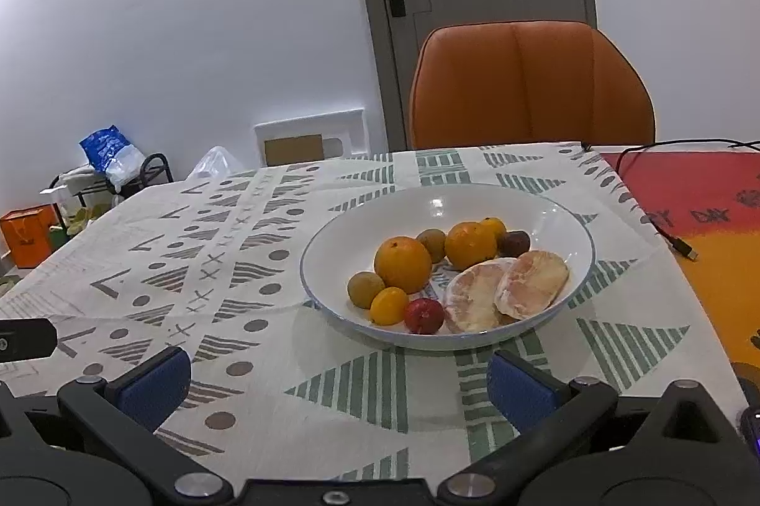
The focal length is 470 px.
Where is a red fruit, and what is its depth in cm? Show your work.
Position in the image: (424, 315)
Endpoints: (404, 315), (444, 317)
Size in the image = √((444 − 404)² + (317 − 315)²) = 40 px
Physical size ≈ 2.5 cm
Depth = focal length × physical size ÷ size in the image = 470 × 2.5 ÷ 40 = 29.4 cm
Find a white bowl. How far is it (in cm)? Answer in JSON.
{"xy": [559, 216], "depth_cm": 32.7}
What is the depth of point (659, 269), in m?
0.280
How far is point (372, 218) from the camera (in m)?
0.394
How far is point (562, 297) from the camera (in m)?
0.261
